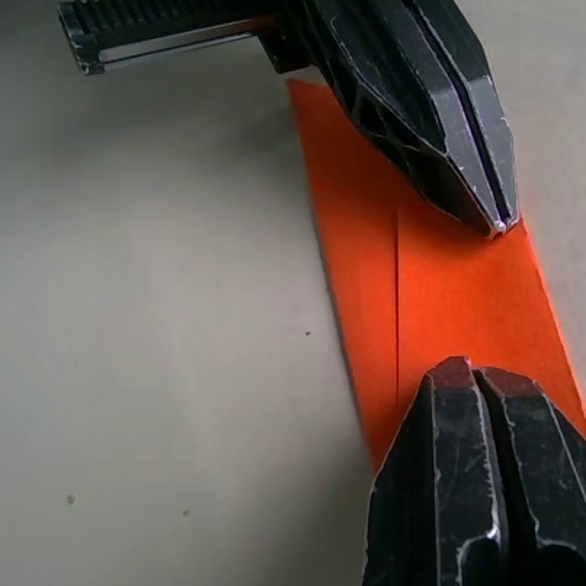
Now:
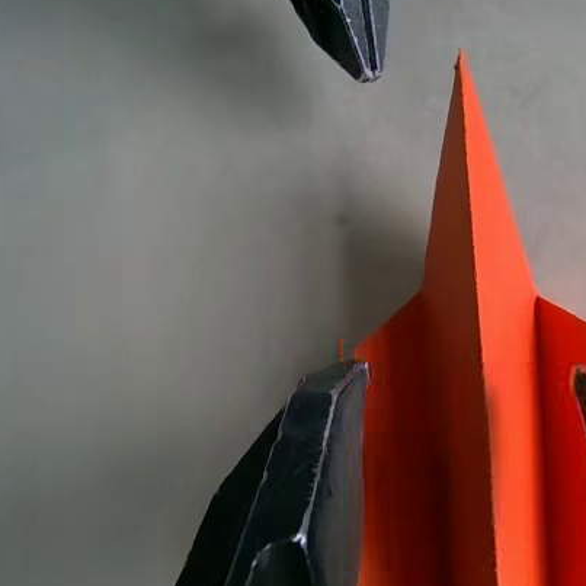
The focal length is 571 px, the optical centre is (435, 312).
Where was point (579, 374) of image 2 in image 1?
on the gripper
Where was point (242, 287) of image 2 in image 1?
[244, 191]
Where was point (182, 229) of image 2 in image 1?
[166, 159]
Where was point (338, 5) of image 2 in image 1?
moved
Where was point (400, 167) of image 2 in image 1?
hidden
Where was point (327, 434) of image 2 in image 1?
on the gripper
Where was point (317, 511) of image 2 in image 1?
on the gripper
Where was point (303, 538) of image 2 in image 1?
on the gripper
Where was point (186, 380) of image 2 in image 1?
[197, 294]
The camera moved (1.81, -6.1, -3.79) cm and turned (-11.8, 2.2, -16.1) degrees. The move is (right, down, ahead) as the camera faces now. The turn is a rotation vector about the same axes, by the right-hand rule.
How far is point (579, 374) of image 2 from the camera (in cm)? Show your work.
Same point in image 1: it moves with the camera, so can't triangulate
Estimated depth ≈ 9.9 cm
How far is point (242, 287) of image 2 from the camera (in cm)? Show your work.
Same point in image 1: (244, 191)
Lens distortion: small
Without the rotation = (244, 191) rotated by (11.8, -2.2, 16.1) degrees = (266, 2)
Disparity in y = 2 - 287 = -285 px
Pixels from centre = 2 - 312 = -310 px
Depth = (focal length * move down - pixels from centre * move ahead) / disparity = (571 * (-6.1) - (-310) * (-3.79)) / (-285) = (-3483.1 - 1174.9) / (-285) = -4658 / (-285) = 16.3 cm
